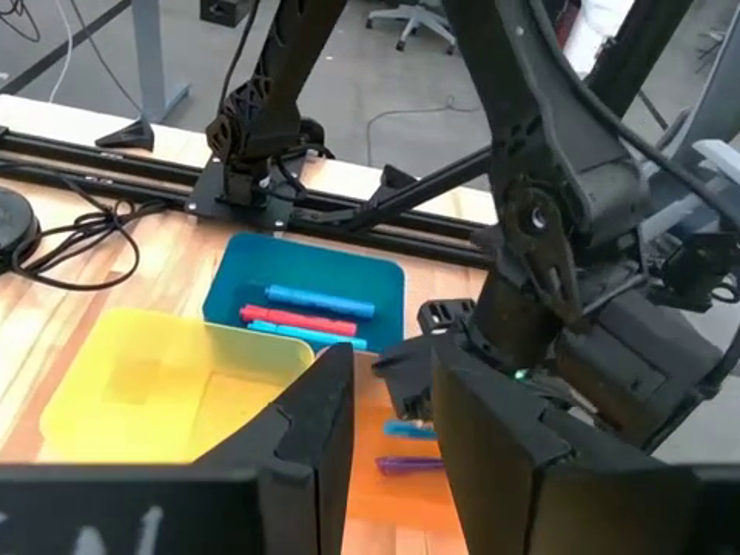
In the left-right direction, the rectangular yellow tray at (164, 387) is displaced from the claw by 182 mm left.
Relative to where the jaws point in the wrist view, the rectangular yellow tray at (164, 387) is 191 mm down.
To be level with the rectangular yellow tray at (164, 387), the gripper must still advance 299 mm.
